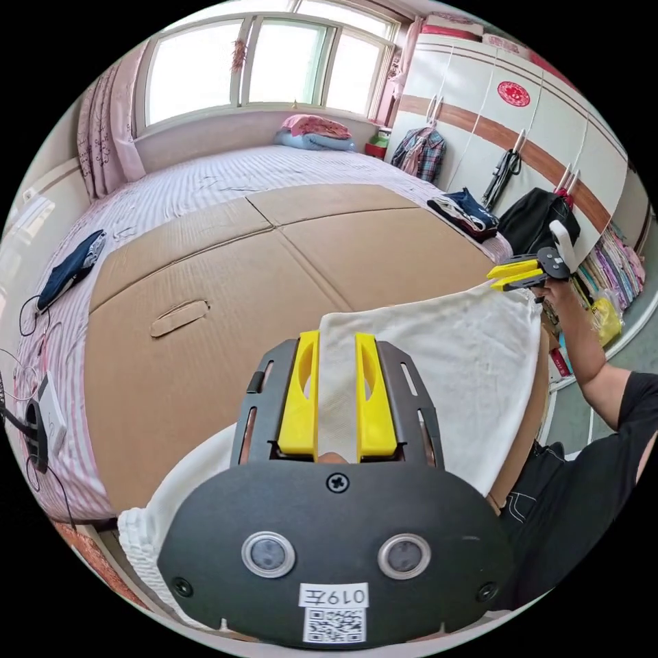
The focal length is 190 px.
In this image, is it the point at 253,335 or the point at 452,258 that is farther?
the point at 452,258

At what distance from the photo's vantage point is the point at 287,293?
1.267 ft

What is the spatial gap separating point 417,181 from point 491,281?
1427 millimetres

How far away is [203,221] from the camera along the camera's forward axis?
498 mm

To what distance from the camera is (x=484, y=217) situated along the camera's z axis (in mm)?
778

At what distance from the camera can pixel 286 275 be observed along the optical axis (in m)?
0.413

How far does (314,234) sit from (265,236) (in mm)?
141

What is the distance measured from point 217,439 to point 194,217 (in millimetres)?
710

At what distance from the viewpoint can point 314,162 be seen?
3.815ft

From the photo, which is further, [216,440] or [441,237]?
[441,237]

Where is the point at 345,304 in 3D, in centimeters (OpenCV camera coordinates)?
(2.9, -6.0, 39.4)

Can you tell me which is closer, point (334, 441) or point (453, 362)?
point (334, 441)

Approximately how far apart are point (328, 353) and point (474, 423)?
1.045ft

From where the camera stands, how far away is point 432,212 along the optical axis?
859 millimetres

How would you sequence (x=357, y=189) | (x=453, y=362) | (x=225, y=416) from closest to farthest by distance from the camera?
(x=225, y=416) → (x=453, y=362) → (x=357, y=189)

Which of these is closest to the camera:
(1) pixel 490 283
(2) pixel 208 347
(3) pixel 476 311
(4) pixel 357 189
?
(2) pixel 208 347

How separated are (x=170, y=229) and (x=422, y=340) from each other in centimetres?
82.3

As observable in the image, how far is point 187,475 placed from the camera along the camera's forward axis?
164 millimetres

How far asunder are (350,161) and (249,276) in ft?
5.885

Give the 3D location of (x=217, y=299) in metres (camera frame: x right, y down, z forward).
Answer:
(-0.234, -0.069, 0.353)

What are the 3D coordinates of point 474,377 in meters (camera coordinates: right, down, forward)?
(0.307, 0.094, 0.345)

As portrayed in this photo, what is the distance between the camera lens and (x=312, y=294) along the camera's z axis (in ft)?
1.298

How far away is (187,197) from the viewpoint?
2.264ft
